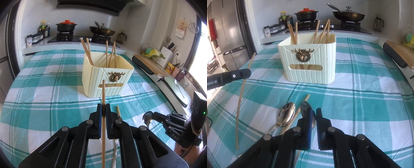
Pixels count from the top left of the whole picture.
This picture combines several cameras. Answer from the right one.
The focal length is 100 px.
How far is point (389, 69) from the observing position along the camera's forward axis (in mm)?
304

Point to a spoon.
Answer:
(306, 106)

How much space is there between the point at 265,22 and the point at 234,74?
3.159 ft

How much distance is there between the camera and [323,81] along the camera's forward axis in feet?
0.907

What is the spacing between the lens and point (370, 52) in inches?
16.76

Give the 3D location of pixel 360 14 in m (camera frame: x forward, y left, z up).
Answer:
(0.578, -0.420, 0.604)

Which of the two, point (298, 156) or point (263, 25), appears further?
point (263, 25)

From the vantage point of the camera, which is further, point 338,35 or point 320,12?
point 320,12

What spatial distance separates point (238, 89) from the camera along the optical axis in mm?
316

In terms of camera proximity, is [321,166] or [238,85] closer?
[321,166]

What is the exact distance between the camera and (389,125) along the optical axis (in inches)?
5.93

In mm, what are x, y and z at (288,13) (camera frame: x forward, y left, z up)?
(1007, 299, 936)

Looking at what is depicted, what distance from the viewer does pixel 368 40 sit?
54.6 cm

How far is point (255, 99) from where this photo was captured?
26.7cm

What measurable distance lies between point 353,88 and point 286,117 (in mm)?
197

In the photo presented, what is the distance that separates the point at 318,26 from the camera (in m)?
0.298

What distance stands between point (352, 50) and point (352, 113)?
0.379 metres

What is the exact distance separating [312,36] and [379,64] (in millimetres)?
309
